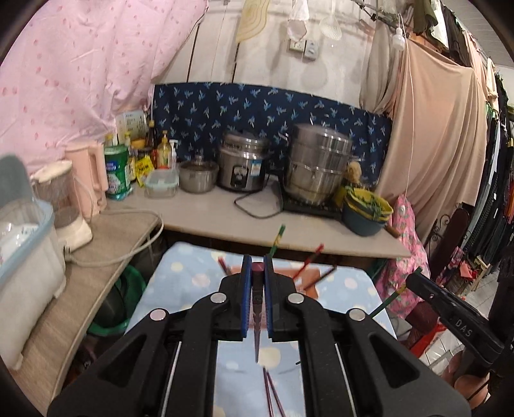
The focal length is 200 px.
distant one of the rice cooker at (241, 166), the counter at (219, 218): The rice cooker.
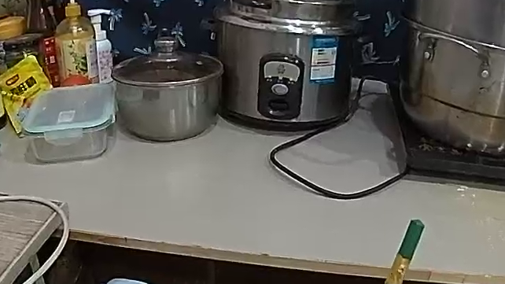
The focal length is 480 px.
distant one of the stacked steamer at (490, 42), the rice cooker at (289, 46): The rice cooker.
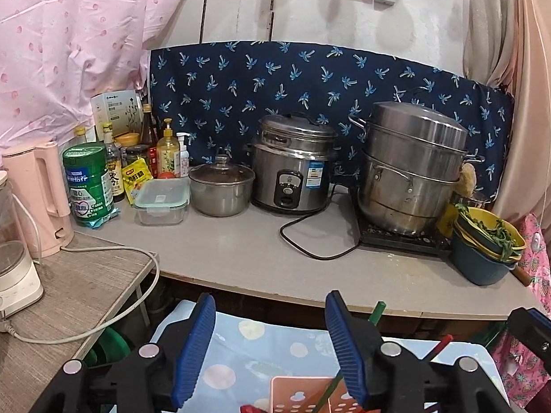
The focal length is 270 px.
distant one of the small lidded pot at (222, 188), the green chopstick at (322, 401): The small lidded pot.
